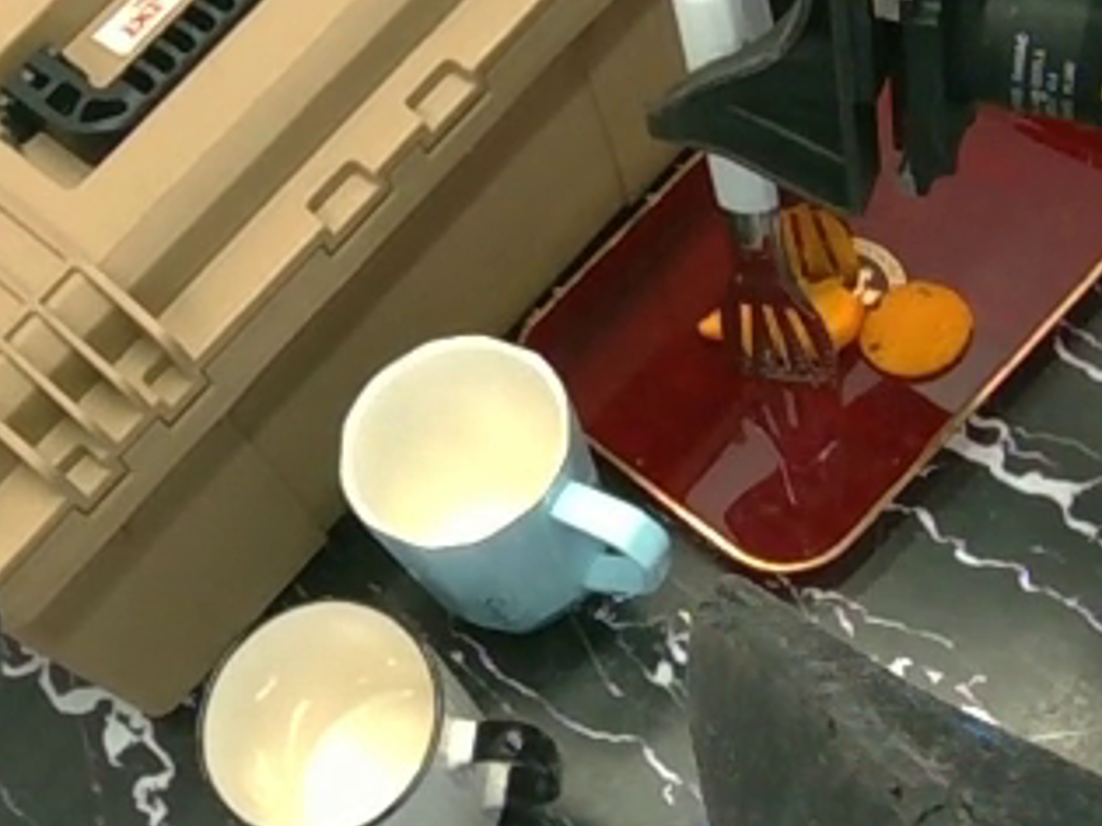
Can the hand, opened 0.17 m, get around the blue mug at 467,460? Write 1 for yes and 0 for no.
1
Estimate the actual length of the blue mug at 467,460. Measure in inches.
Roughly 4.4 in at its longest.
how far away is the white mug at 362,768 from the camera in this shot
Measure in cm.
50.3 cm, roughly.
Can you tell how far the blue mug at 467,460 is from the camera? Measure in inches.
About 20.7 in.
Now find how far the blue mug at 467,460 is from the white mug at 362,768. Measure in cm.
The distance is about 11.0 cm.
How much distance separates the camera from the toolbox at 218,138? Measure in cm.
Estimated at 48.5 cm.
